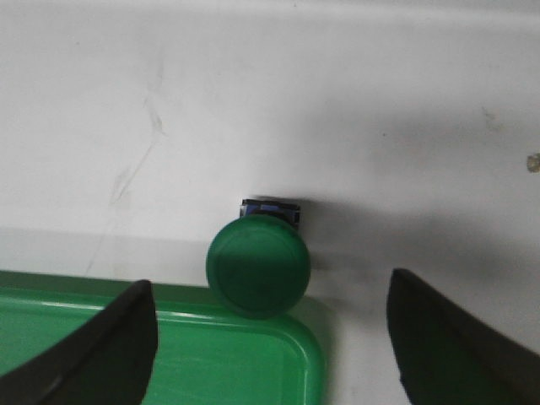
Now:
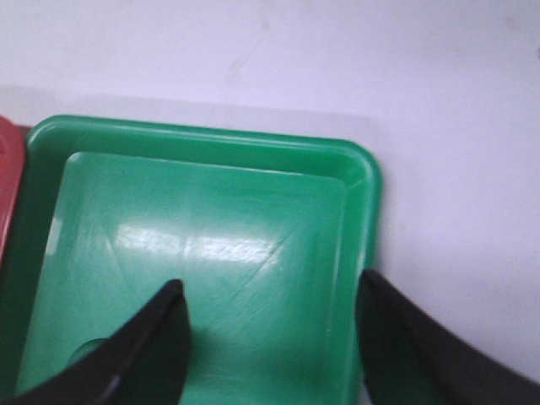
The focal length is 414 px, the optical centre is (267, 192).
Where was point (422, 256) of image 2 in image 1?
out of view
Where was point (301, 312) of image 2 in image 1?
out of view
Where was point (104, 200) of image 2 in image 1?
out of view
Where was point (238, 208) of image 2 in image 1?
hidden
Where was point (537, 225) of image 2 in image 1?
hidden
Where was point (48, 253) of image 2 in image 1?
out of view
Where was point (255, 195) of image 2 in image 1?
[162, 354]
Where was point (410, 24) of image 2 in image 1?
[355, 121]
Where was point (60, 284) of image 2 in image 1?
out of view
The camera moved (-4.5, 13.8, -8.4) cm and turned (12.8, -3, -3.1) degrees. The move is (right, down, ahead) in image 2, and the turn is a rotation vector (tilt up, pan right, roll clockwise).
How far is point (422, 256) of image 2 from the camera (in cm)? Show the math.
Same point in image 1: out of view, so can't triangulate
Estimated depth ≈ 28.0 cm
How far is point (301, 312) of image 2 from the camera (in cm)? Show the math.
Same point in image 1: out of view, so can't triangulate
Estimated depth ≈ 28.2 cm
